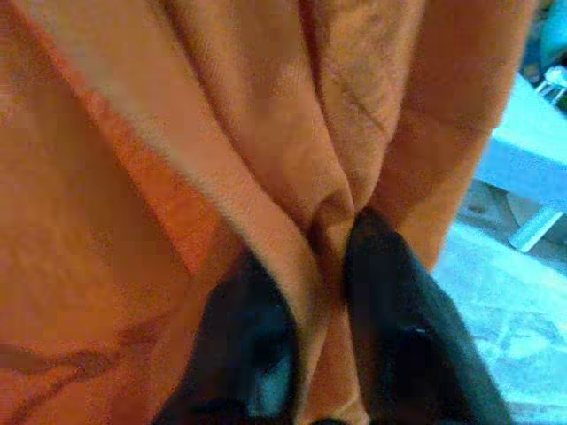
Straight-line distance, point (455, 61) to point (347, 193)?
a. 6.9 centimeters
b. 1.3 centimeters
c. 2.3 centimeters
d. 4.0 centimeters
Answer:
d
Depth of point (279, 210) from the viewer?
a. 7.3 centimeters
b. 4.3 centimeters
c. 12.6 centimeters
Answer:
a
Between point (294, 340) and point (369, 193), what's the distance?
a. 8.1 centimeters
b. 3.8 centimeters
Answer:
b
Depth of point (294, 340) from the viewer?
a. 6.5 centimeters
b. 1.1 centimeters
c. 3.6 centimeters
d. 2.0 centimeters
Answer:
a
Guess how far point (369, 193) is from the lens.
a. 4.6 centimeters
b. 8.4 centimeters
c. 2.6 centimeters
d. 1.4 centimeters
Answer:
b
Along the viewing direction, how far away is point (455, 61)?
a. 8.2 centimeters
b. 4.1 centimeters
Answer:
a
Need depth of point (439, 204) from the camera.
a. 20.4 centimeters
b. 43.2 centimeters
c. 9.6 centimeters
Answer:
c
